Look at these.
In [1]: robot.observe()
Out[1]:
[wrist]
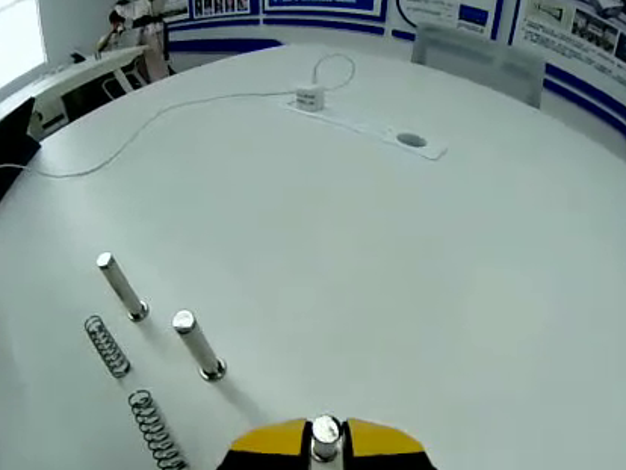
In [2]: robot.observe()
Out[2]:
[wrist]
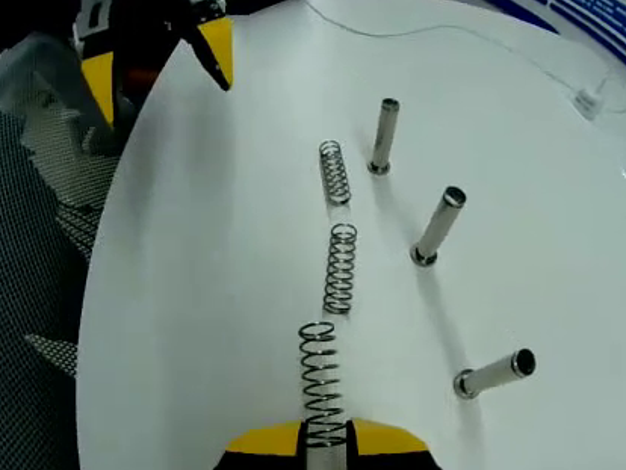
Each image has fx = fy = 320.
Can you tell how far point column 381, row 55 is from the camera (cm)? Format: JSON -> {"value_cm": 35}
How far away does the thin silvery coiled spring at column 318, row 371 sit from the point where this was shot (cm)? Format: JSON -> {"value_cm": 15}
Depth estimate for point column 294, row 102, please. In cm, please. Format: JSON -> {"value_cm": 28}
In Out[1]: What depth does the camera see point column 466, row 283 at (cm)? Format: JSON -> {"value_cm": 23}
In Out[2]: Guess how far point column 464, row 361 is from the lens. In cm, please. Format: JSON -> {"value_cm": 15}
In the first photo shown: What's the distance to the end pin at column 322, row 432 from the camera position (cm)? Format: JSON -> {"value_cm": 10}
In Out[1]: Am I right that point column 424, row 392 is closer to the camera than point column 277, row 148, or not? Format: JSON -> {"value": true}
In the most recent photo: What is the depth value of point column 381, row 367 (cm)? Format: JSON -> {"value_cm": 15}
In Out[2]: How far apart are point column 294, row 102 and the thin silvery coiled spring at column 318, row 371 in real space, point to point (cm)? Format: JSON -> {"value_cm": 24}
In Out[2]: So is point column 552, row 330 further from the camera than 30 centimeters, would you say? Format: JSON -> {"value": false}
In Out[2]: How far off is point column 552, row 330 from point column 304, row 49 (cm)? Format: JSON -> {"value_cm": 39}
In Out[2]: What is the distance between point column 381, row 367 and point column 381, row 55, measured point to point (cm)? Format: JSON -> {"value_cm": 36}
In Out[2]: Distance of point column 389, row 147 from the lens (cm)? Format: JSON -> {"value_cm": 21}
